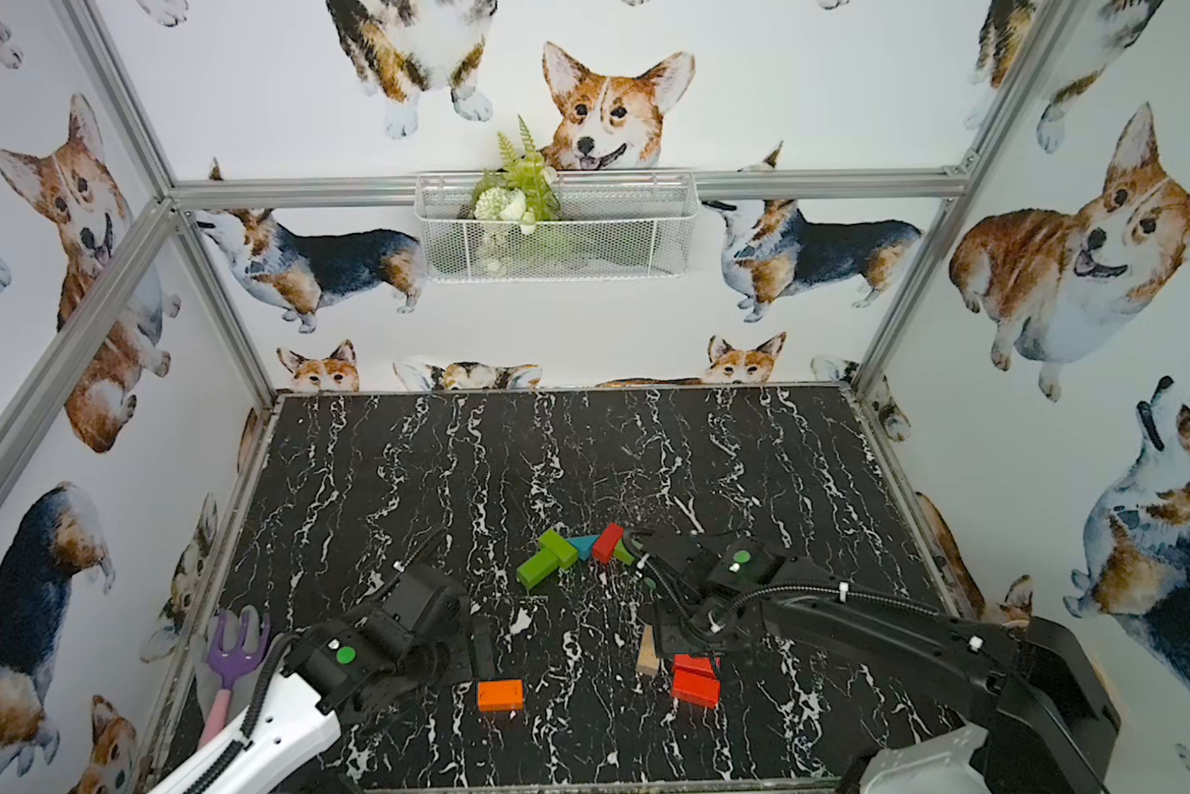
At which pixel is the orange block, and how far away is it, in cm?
(494, 696), 85.1 cm
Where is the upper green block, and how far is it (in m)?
(559, 548), 0.990 m
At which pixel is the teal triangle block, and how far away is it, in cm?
(582, 545), 99.1 cm
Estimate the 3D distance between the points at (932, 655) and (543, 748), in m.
0.52
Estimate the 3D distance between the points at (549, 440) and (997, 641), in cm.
78.9
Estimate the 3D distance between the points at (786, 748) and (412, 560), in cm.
57.1
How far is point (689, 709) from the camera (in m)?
0.85
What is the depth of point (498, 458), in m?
1.14
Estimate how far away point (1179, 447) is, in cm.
67.6
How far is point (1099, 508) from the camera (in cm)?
77.3
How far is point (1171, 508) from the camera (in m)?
0.68
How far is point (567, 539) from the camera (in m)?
1.02
